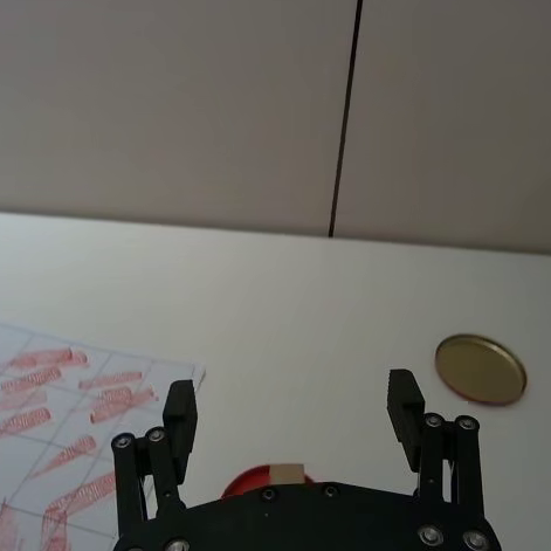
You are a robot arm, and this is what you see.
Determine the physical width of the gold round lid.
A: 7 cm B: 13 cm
A
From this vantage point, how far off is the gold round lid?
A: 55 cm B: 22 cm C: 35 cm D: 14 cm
C
